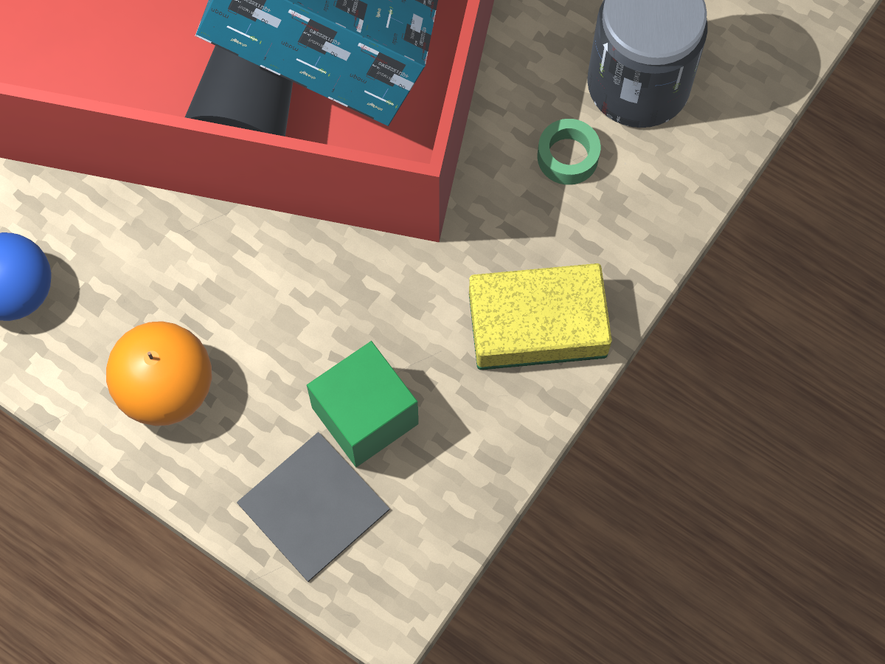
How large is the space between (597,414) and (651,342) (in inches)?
4.74

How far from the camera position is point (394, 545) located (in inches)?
48.82

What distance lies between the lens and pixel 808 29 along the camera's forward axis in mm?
1388

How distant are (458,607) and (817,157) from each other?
1213 millimetres

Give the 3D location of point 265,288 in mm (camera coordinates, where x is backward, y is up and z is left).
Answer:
(-1309, 33, 138)

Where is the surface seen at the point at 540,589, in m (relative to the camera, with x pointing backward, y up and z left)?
(-2.062, -0.314, -0.119)

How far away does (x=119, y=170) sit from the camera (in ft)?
4.335

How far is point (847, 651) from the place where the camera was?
203.7cm

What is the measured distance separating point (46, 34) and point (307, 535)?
0.475 meters

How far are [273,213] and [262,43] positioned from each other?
161 millimetres

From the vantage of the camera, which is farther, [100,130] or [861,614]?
[861,614]

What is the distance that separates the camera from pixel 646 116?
133.3 centimetres

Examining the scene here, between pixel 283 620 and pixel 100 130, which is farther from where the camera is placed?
pixel 283 620

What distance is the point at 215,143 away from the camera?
4.053ft

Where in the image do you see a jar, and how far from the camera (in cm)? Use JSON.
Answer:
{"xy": [645, 58], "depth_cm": 125.3}

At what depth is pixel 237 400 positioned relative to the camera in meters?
1.278

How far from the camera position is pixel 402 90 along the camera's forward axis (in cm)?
123.3

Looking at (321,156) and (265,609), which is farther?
(265,609)
